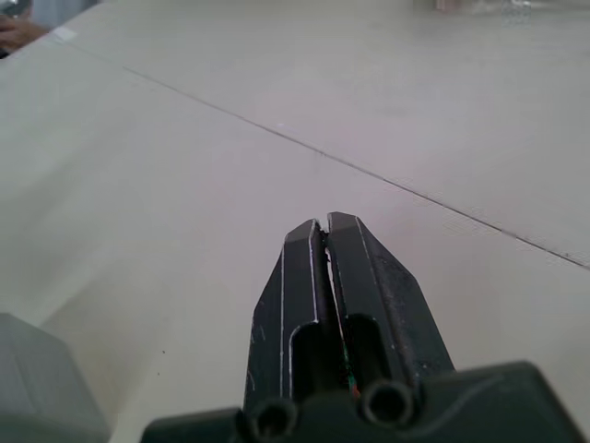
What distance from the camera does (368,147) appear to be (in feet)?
0.708

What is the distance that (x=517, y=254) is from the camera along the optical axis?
158mm

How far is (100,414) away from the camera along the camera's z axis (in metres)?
0.144

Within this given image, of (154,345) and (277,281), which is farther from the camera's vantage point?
(154,345)

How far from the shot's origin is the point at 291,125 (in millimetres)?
238

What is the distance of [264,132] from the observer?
0.236 metres

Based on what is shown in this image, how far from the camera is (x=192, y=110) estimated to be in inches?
10.60

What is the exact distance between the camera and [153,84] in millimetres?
310

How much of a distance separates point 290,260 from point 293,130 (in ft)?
0.560

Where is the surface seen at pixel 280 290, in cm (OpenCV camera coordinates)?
(-0.3, 1.4, 7.0)

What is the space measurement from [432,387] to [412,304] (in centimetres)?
1.8

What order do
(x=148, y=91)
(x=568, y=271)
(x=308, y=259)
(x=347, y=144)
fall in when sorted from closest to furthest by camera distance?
(x=308, y=259)
(x=568, y=271)
(x=347, y=144)
(x=148, y=91)

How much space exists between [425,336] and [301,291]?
23 millimetres

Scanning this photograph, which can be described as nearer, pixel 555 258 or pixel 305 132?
pixel 555 258

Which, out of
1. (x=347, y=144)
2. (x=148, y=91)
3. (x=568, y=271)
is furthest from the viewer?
(x=148, y=91)

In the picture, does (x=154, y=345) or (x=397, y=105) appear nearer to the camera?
(x=154, y=345)

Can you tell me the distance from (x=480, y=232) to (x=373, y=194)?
0.054m

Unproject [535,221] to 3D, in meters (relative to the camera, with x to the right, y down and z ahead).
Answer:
(0.113, 0.001, 0.169)

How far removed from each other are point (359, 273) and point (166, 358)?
4.43 inches

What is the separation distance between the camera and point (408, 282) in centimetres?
7.0

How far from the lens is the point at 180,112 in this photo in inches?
10.65

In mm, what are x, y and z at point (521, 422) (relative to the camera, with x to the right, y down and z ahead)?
(26, 23, 41)
